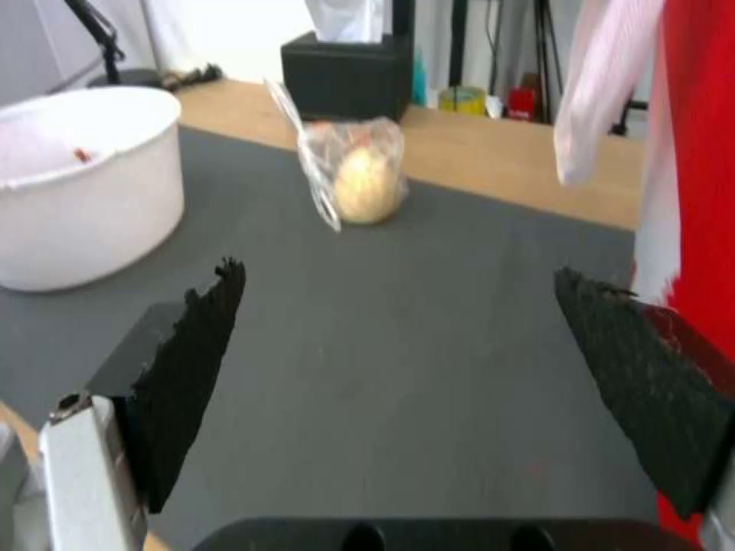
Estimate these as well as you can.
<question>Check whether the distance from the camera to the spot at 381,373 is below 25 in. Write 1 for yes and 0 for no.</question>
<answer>1</answer>
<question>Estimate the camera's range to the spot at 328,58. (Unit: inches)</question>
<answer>It's 24 in away.</answer>
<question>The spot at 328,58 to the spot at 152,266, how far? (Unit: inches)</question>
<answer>It comes to 15 in.</answer>
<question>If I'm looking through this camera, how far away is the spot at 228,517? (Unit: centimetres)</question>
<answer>Roughly 22 cm from the viewpoint.</answer>
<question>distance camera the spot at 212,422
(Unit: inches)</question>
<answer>Roughly 10 in.</answer>
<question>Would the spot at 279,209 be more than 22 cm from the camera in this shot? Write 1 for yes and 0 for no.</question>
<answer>1</answer>
